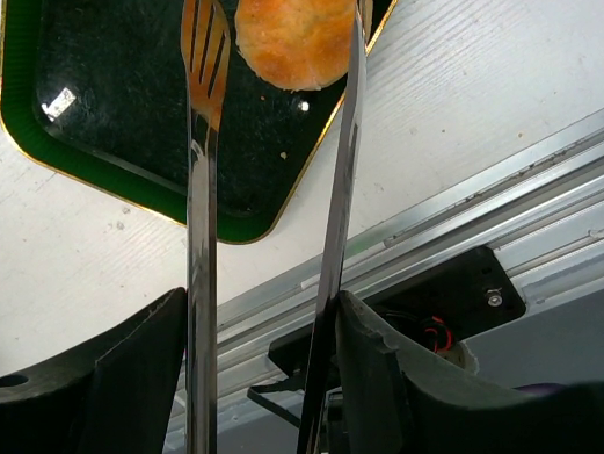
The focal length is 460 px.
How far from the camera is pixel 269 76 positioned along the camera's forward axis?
230 millimetres

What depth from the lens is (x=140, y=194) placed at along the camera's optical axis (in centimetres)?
29.6

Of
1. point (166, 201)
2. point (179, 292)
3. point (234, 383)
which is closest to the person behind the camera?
point (179, 292)

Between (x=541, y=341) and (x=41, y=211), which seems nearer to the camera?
(x=41, y=211)

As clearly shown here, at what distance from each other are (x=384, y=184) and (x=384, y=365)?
223 mm

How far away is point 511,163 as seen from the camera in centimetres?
28.8

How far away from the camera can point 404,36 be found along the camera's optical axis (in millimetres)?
251

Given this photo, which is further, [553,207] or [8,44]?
[553,207]

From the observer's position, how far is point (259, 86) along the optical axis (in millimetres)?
268

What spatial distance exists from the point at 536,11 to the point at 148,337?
248mm

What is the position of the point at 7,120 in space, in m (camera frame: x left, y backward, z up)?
(0.177, -0.266, 0.064)

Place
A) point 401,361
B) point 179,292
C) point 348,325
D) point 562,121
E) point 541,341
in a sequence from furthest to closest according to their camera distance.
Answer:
point 541,341 > point 562,121 > point 179,292 > point 348,325 > point 401,361

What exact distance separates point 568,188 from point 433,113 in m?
0.10

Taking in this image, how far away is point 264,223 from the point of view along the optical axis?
11.93 inches

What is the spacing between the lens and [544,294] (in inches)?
13.28

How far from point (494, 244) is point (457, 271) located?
0.03 meters

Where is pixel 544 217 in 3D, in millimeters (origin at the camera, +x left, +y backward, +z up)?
(-160, -307, 6)

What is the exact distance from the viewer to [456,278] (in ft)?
1.09

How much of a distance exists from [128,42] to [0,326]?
30.6 cm

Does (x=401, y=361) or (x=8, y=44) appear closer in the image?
(x=401, y=361)

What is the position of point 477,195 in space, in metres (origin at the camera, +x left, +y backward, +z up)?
(-0.115, -0.305, 0.020)

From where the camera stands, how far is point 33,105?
282 mm

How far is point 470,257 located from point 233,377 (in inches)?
9.39
